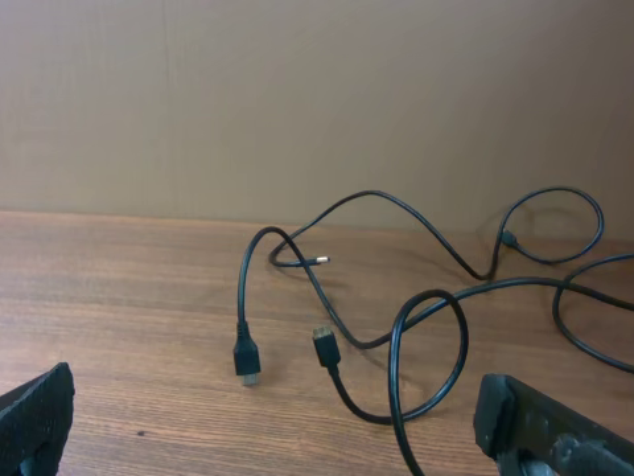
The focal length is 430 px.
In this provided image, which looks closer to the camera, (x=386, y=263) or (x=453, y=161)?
(x=386, y=263)

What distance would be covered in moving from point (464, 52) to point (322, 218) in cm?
28.0

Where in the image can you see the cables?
(431, 329)

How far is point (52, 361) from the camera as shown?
0.351 m

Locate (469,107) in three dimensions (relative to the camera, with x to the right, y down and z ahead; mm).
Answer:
(192, -165, 558)

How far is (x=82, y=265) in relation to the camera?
0.502 m

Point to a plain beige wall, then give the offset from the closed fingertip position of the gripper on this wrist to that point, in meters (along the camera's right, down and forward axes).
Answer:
(285, 91), offset (-0.033, -0.224, 0.460)

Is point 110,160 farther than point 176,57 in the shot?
Yes

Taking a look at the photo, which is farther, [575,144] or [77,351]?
[575,144]

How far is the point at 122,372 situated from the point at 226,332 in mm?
98

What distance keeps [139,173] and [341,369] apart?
426 mm

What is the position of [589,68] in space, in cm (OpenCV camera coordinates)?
(32.3, -20.2, 53.3)

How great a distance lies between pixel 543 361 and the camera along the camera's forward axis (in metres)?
0.395

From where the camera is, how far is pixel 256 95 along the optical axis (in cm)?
55.8

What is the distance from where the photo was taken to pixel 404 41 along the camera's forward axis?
52.5cm

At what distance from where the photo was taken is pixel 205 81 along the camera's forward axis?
0.551 m

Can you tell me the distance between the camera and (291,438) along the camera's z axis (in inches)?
11.93

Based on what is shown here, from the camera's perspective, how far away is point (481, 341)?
41.7 centimetres
